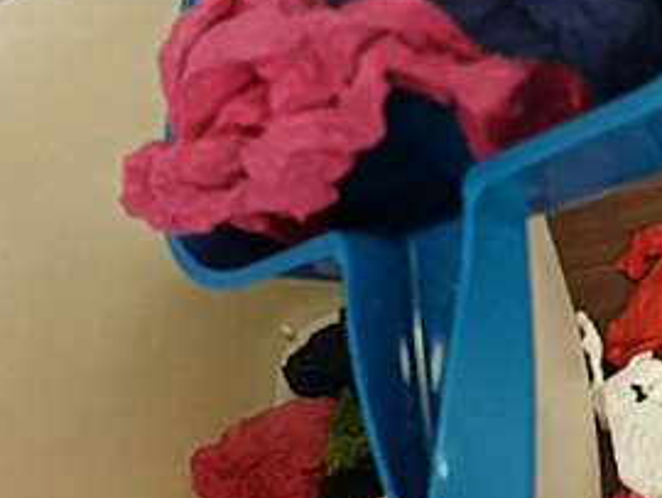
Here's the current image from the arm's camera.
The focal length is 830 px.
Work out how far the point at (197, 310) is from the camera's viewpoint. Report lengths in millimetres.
412 millimeters.
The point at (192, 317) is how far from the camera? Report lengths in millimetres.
409 millimeters.
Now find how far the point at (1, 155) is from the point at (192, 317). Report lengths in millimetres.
139 millimeters.
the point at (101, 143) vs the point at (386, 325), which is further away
The point at (101, 143).
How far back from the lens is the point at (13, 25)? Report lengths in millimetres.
281 millimeters.
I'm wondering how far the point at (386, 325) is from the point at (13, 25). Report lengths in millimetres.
239 millimeters.
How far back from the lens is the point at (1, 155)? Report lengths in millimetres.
302 millimeters.
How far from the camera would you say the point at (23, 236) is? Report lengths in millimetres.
316 millimeters.
